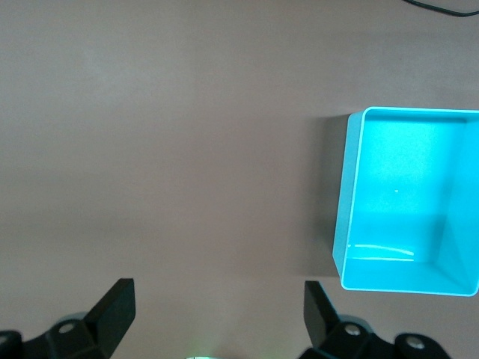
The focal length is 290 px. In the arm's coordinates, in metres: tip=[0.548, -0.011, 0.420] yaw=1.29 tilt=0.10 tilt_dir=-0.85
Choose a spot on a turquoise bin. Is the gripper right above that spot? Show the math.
Turquoise bin: pixel (351, 188)
Spot straight below the gripper: (245, 168)
Gap right in the image ≈ 0.178 m
Gap up in the image ≈ -0.017 m
Image right, in the arm's axes = (cos(yaw), sin(yaw)) = (cos(1.29), sin(1.29)) = (0.277, 0.961)
Image up, in the arm's axes = (-sin(yaw), cos(yaw)) = (-0.961, 0.277)
Move = gap right × image right + gap up × image up = 0.178 × (0.277, 0.961) + (-0.017) × (-0.961, 0.277) = (0.066, 0.166) m
New position = tip + move = (0.548, -0.011) + (0.066, 0.166) = (0.614, 0.155) m
Distance to move = √(0.066² + 0.166²) = 0.179 m
Lined up (within 0.02 m)? 0.179 ≥ 0.02, so no
